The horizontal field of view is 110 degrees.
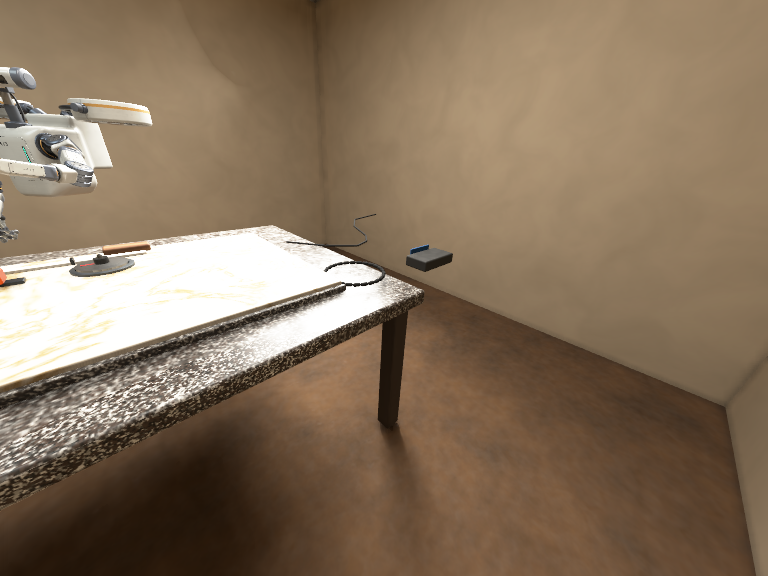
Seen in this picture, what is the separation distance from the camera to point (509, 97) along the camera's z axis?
1.956 metres

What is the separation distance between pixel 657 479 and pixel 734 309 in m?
1.047

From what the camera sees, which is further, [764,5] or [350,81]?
[350,81]

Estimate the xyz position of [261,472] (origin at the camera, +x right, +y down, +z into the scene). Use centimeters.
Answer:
(-52.2, 78.6, 114.8)

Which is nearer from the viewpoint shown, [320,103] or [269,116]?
[269,116]

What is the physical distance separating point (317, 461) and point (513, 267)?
78.11 inches

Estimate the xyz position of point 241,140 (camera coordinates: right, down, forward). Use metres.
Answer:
(-1.590, -1.646, 3.008)

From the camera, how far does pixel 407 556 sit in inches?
36.44

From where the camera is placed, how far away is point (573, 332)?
207.0 centimetres

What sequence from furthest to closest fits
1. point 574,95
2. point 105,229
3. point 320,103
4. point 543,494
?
point 320,103
point 105,229
point 574,95
point 543,494

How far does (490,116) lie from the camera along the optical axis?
2079mm

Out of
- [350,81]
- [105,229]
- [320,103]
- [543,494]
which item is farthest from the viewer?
[320,103]

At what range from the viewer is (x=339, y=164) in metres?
3.514

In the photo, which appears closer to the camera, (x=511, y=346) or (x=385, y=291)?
(x=385, y=291)

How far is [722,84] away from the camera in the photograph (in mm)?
1308

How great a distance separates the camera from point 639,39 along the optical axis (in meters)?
1.454

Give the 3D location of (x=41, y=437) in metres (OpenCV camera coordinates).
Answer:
(-0.572, 0.250, 0.450)

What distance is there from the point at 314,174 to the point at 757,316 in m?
4.114

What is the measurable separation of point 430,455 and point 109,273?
146.8cm

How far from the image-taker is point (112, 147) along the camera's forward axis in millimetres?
2361

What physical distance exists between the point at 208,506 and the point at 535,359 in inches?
77.99

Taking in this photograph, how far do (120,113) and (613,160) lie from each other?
2651 millimetres

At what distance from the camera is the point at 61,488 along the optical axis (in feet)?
3.481
